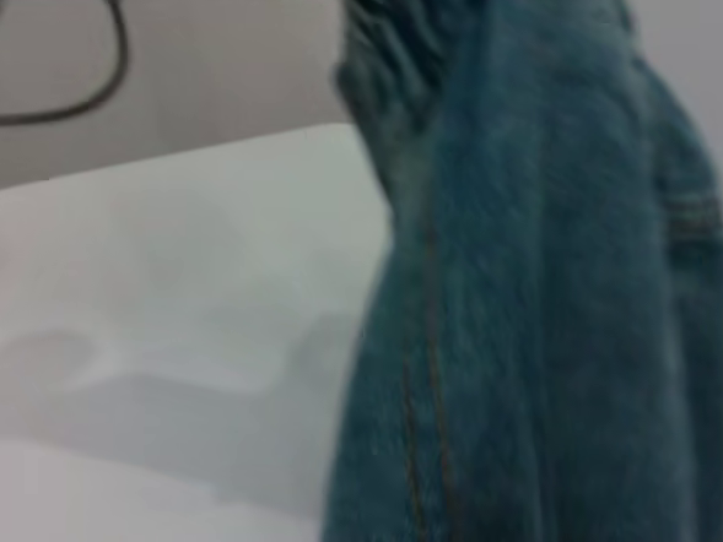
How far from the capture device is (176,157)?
657 mm

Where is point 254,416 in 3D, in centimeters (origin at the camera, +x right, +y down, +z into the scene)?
(-5.6, 7.7, 39.3)

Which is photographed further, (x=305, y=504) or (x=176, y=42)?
(x=176, y=42)

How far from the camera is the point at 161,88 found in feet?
2.863

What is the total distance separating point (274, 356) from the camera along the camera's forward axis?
0.434m

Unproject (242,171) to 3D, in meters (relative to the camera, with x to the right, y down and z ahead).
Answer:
(-0.101, -0.085, 0.632)

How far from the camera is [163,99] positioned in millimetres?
880

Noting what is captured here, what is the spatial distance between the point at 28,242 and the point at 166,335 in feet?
0.547

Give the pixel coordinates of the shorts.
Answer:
(535, 303)

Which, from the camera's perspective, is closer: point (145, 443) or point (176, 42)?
point (145, 443)

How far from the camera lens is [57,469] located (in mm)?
369

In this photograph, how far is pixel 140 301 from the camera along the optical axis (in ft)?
1.586

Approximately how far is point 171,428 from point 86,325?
11.4 centimetres

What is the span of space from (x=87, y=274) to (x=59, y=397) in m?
0.122

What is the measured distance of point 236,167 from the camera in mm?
637

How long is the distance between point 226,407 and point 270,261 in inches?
5.55

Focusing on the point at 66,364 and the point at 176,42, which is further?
the point at 176,42

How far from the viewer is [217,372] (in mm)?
423
